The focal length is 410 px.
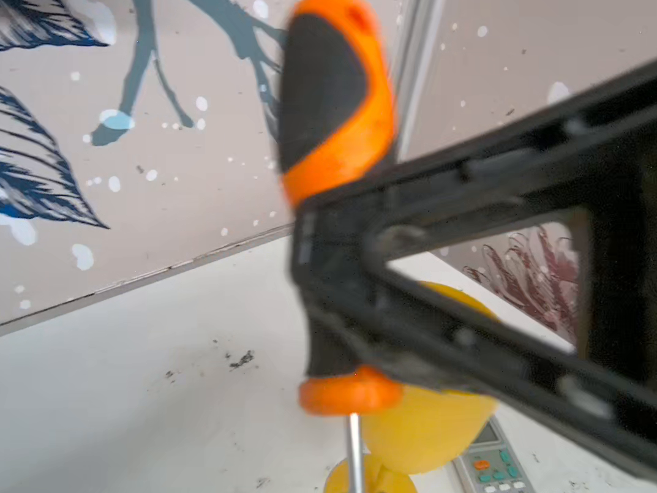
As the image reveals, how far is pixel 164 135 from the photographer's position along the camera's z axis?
1.493 feet

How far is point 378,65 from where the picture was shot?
3.24 inches

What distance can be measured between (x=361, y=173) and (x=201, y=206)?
1.541ft

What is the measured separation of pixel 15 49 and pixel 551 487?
547 mm

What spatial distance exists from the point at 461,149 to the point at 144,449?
328mm

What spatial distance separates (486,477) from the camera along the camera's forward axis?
31.2 cm

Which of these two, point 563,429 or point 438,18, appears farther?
point 438,18

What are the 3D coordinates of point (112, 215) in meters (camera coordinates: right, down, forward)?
(-0.222, -0.029, 0.452)

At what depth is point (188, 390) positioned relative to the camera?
358mm

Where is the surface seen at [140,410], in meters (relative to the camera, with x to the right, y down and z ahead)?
(-0.150, 0.124, 0.337)

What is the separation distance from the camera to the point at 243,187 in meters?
0.554

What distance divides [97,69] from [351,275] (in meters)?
0.403

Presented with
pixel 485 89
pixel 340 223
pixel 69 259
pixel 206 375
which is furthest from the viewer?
pixel 485 89

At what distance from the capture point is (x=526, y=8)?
50.4 cm

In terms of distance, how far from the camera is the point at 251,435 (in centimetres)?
33.1

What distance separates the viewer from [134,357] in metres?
0.376

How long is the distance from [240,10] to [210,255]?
0.880ft

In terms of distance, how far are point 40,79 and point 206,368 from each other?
26.1 centimetres

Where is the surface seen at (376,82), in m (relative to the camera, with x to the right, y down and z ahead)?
(0.010, -0.029, 0.081)

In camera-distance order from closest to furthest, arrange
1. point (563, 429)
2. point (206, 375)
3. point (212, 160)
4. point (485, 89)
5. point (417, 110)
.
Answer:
point (563, 429) < point (206, 375) < point (212, 160) < point (485, 89) < point (417, 110)

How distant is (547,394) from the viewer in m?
0.059

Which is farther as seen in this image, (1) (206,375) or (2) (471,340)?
(1) (206,375)

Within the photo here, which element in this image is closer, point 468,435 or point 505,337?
point 505,337
